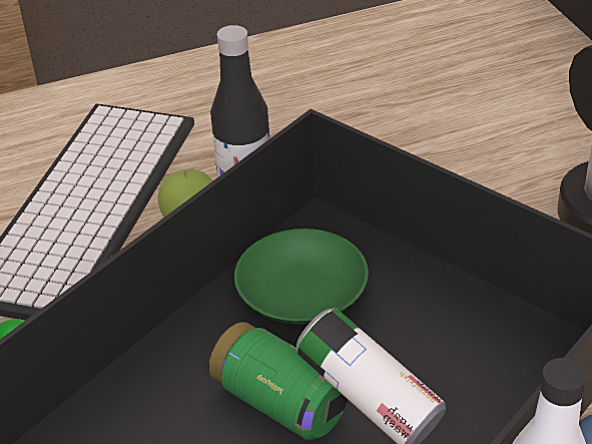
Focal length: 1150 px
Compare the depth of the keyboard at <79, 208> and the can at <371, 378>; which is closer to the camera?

the can

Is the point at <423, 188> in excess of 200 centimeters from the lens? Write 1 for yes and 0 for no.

0

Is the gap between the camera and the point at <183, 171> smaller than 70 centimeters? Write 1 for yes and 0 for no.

0

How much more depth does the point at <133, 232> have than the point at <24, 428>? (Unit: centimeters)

22 centimeters

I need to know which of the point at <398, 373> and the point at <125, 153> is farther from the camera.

the point at <125, 153>

